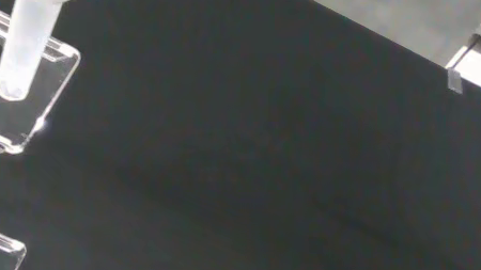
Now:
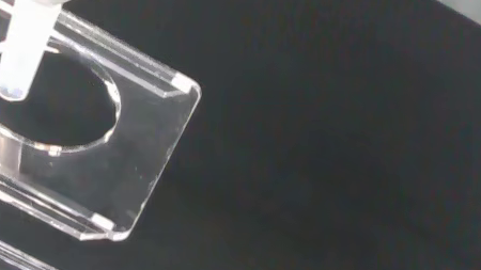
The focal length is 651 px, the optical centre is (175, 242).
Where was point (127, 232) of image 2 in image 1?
[20, 146]
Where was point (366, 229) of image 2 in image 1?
[263, 197]
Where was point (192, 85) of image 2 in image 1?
[75, 52]
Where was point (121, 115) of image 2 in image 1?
hidden
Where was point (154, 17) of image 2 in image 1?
[75, 27]
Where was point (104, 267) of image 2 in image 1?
[34, 228]
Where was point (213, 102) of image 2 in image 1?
[128, 96]
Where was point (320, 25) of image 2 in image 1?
[223, 31]
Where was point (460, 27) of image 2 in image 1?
[349, 31]
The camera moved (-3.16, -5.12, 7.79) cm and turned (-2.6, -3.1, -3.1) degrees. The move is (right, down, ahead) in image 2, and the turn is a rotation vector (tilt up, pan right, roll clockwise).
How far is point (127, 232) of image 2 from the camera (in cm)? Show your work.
Match in image 1: (20, 146)
Lens distortion: small
Without the rotation = (20, 146) rotated by (2.6, 3.1, 3.1) degrees = (62, 110)
Parallax in y = 110 - 232 = -122 px
Pixels from centre = 110 - 242 = -132 px
Depth = (focal length * move down - pixels from centre * move ahead) / parallax = (651 * (-5.12) - (-132) * 7.79) / (-122) = (-3333.12 - (-1028.28)) / (-122) = -2304.84 / (-122) = 18.9 cm
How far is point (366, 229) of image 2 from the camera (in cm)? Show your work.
Match in image 1: (263, 197)
Lens distortion: small
Without the rotation = (263, 197) rotated by (2.6, 3.1, 3.1) degrees = (303, 173)
Parallax in x = 303 - 366 = -63 px
Pixels from centre = 303 - 175 = 128 px
Depth = (focal length * move right - pixels from centre * move ahead) / parallax = (651 * (-3.16) - 128 * 7.79) / (-63) = (-2057.16 - 997.12) / (-63) = -3054.28 / (-63) = 48.5 cm
